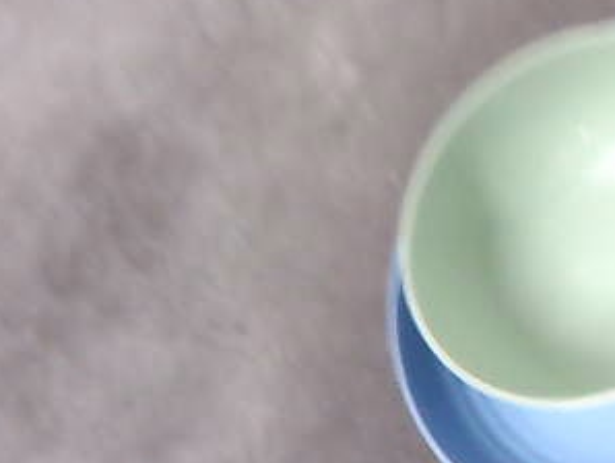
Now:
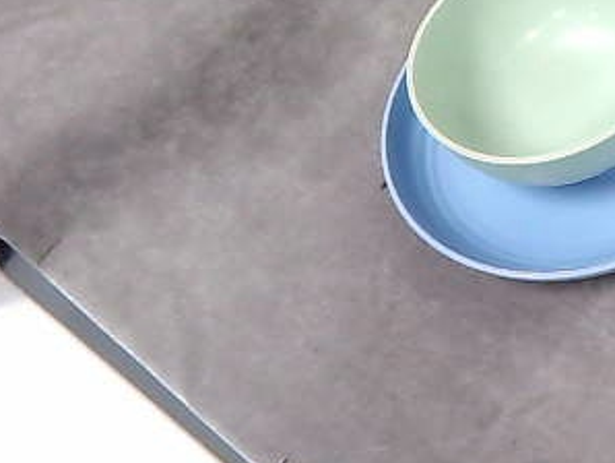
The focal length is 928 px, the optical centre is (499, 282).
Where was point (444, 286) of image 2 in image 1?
[321, 440]
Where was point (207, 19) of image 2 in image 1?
[41, 178]
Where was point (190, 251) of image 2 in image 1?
[68, 452]
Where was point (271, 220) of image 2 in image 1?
[138, 398]
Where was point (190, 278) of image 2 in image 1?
out of view
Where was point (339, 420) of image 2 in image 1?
out of view
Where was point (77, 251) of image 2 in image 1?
out of view
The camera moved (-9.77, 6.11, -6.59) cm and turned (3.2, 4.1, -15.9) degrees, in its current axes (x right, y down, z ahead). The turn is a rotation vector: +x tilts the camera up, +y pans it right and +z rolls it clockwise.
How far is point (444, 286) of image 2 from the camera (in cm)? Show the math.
Match in image 1: (321, 440)
Lens distortion: small
With the camera's turn undone = (321, 440) rotated by (-3.2, -4.1, 15.9) degrees = (205, 431)
Shift in x = 205 - 444 = -239 px
Pixels from centre = 205 - 499 = -294 px
Depth = (focal length * move right - pixels from centre * move ahead) / shift = (928 * (-9.77) - (-294) * (-6.59)) / (-239) = (-9066.56 - 1937.46) / (-239) = -11004.02 / (-239) = 46.0 cm
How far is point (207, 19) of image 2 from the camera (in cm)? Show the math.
Match in image 1: (41, 178)
Lens distortion: small
With the camera's turn undone = (41, 178) rotated by (-3.2, -4.1, 15.9) degrees = (1, 93)
Shift in x = 1 - 207 = -206 px
Pixels from centre = 1 - 499 = -498 px
Depth = (focal length * move right - pixels from centre * move ahead) / shift = (928 * (-9.77) - (-498) * (-6.59)) / (-206) = (-9066.56 - 3281.82) / (-206) = -12348.38 / (-206) = 59.9 cm
